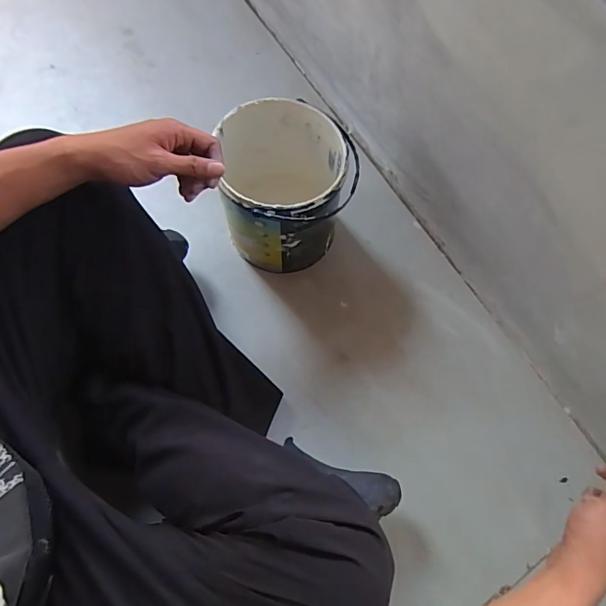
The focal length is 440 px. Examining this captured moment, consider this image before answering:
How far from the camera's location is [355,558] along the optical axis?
14.91 inches

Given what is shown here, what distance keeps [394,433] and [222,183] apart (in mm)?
411

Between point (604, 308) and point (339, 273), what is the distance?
378 millimetres

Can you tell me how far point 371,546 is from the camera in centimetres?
38.9

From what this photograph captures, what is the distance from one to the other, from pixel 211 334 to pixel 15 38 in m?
0.771

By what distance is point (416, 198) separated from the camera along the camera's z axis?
0.748m

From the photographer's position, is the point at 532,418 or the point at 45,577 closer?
the point at 45,577

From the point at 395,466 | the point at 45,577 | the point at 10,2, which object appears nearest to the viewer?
the point at 45,577

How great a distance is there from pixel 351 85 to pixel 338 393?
1.695 feet

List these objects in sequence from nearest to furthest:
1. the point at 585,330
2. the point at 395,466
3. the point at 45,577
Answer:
the point at 45,577 < the point at 585,330 < the point at 395,466

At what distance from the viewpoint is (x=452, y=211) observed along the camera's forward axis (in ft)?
2.257

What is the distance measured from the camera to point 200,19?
93.2cm

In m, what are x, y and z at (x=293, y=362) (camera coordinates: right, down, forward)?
(-0.012, 0.093, 0.685)

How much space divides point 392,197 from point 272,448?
0.489 meters

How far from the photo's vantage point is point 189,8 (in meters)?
0.938

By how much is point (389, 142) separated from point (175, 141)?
38.5 centimetres

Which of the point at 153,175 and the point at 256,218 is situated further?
the point at 256,218

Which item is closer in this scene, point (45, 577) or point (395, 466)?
point (45, 577)

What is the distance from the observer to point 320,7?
28.70 inches

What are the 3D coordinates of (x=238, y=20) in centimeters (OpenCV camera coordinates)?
(-12.9, -57.7, 92.9)

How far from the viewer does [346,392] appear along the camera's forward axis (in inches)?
26.03

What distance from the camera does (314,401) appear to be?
0.656m

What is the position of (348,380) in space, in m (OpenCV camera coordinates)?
(0.072, 0.120, 0.669)
